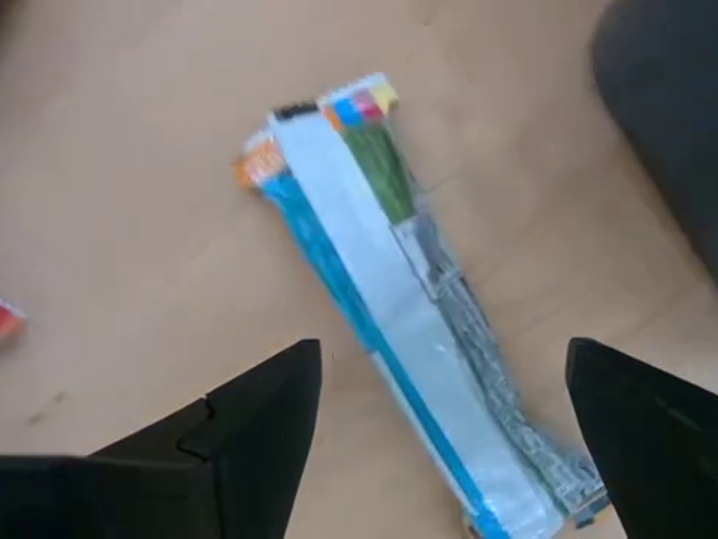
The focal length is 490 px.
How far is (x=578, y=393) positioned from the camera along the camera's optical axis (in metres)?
0.096

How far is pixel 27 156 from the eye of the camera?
0.125 meters

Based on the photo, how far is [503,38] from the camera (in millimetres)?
135

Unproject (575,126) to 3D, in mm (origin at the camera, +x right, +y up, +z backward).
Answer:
(62, 41, -136)

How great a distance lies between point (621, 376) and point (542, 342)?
0.179 feet

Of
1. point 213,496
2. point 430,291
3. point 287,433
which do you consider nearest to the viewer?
point 213,496

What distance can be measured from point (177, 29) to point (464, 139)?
0.266 feet

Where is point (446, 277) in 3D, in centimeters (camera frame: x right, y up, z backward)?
(2.3, -0.2, -12.4)

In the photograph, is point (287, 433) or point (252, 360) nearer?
point (287, 433)

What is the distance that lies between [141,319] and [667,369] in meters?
0.147

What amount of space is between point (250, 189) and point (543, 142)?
0.270 ft

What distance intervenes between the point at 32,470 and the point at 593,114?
148 millimetres

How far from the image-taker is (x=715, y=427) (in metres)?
0.061

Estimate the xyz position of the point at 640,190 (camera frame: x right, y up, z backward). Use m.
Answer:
(0.082, 0.023, -0.137)

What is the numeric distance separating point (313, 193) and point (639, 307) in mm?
99

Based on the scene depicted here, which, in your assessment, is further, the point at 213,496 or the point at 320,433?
the point at 320,433

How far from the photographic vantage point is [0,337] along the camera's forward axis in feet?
0.397

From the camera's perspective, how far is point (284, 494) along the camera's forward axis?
0.277 ft

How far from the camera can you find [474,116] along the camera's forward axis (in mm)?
134

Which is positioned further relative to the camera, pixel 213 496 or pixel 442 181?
pixel 442 181

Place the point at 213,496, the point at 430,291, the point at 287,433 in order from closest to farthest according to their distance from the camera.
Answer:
the point at 213,496, the point at 287,433, the point at 430,291

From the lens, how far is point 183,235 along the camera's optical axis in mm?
127

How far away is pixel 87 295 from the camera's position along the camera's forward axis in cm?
12.5
